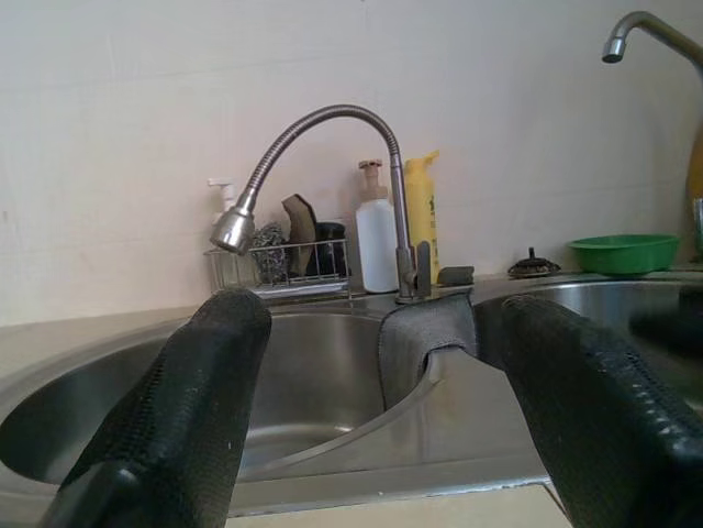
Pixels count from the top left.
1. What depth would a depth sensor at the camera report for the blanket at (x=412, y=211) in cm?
not in frame
2. Tell me how far into the scene the faucet at (x=316, y=117) sits, measured from the camera. (Unit: cm)
about 51.8 centimeters
